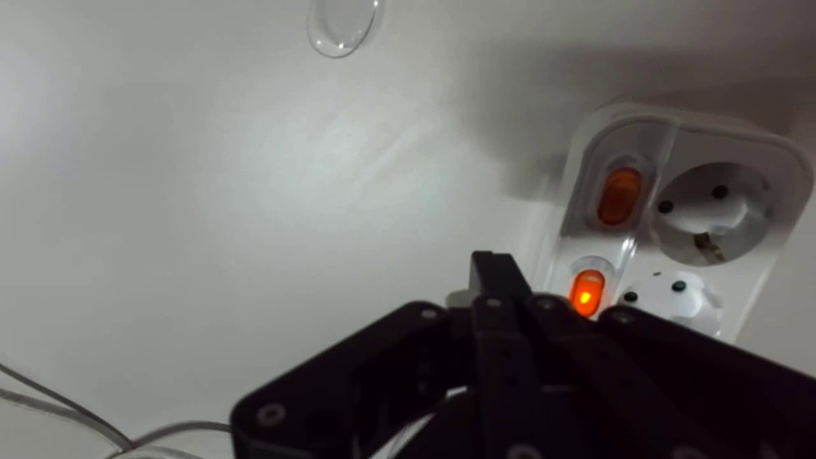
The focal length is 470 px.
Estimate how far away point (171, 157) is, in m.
0.251
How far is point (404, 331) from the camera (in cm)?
11.2
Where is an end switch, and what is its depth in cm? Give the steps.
Location: (619, 196)
Endpoints: (610, 225), (629, 167)
Size in pixels = sqrt((629 - 610)**2 + (225 - 167)**2) = 61 px
Real size ~ 2.4 cm
Depth = focal length * real size / size in pixels = 470 * 2.4 / 61 = 18.5 cm
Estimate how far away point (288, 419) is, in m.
0.084
